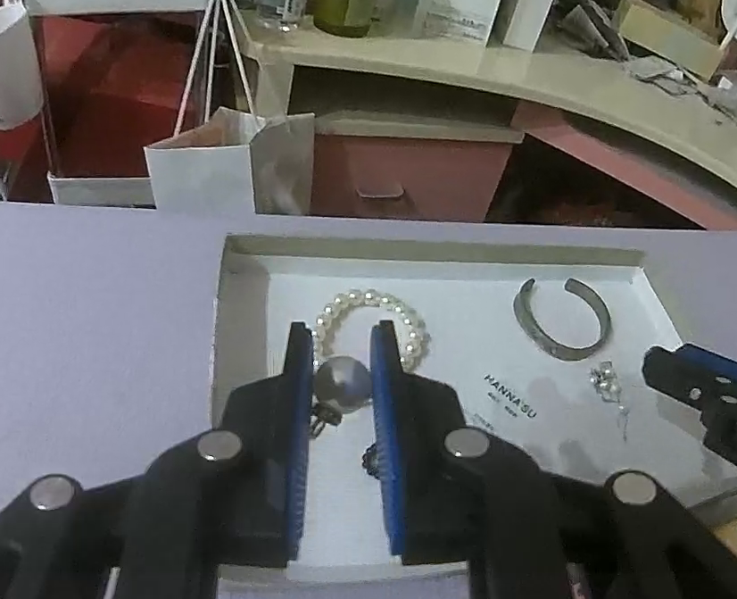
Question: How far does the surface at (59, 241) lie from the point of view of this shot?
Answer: About 298 mm.

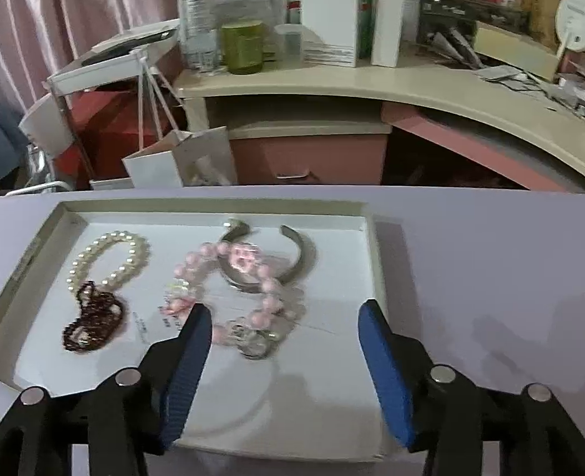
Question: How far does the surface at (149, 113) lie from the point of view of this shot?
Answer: About 547 mm.

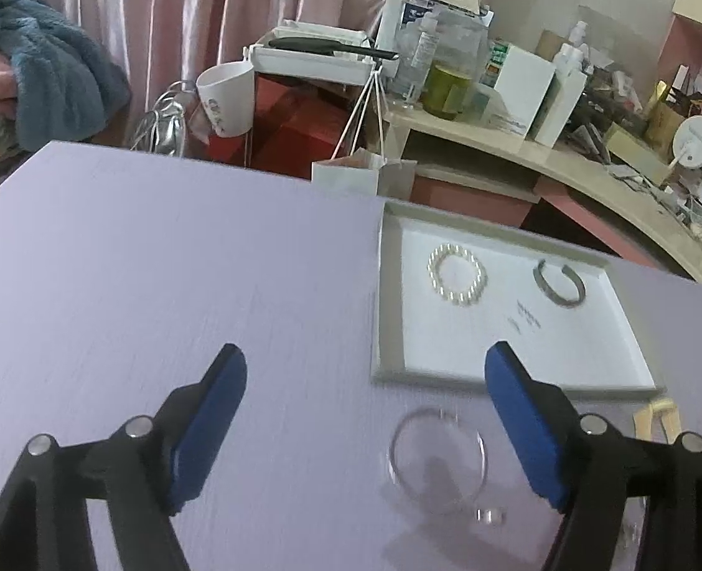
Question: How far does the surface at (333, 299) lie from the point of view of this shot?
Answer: About 307 mm.

